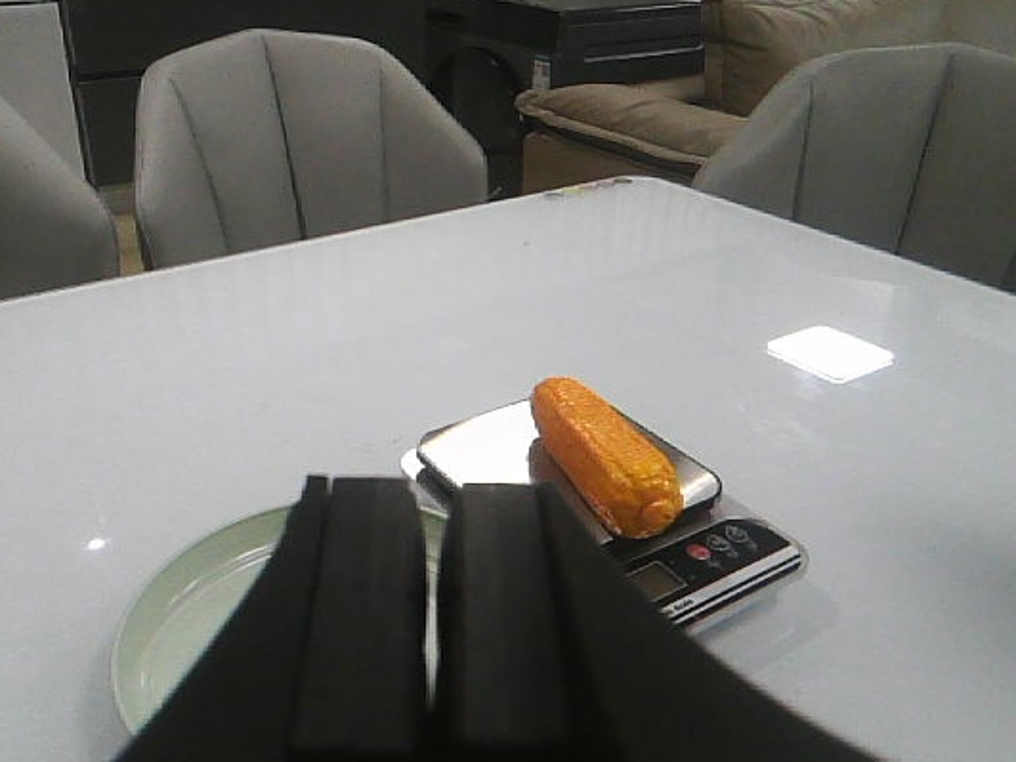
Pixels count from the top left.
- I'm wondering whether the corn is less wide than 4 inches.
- Yes.
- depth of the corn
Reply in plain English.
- The z-distance from the camera to the corn is 19.0 inches.
